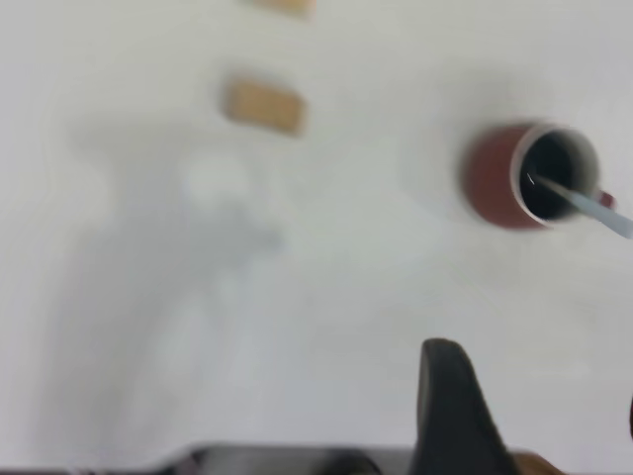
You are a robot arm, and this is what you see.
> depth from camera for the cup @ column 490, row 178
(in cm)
53.1 cm
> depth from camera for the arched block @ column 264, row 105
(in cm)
49.6 cm
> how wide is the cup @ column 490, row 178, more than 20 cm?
Nope
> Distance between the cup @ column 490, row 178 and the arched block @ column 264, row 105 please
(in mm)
205 mm
